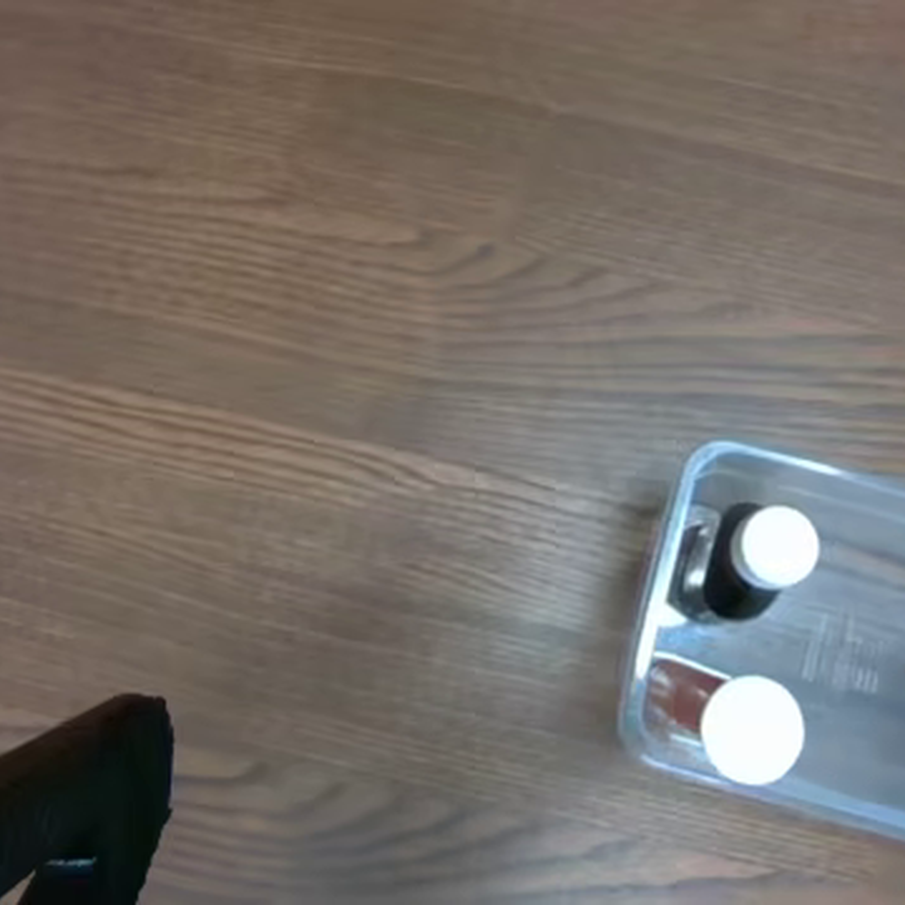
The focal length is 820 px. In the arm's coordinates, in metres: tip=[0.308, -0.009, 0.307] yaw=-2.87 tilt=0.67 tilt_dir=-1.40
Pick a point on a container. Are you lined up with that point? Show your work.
Container: at (871, 639)
Spot straight below the gripper: (501, 656)
Offset right in the picture ≈ 0.189 m
Offset up in the picture ≈ 0.010 m
Picture right, in the arm's axes = (cos(yaw), sin(yaw)) = (cos(-2.87), sin(-2.87)) = (-0.963, -0.268)
Picture up, in the arm's axes = (-sin(yaw), cos(yaw)) = (0.268, -0.963)
Move = offset right · picture right + offset up · picture up = 0.189 · (-0.963, -0.268) + 0.010 · (0.268, -0.963) = (-0.179, -0.060) m
New position = tip + move = (0.308, -0.009) + (-0.179, -0.060) = (0.129, -0.069) m
Length of the move = √((-0.179)² + (-0.060)²) = 0.189 m
Lined up (within 0.02 m)? 0.189 ≥ 0.02, so no
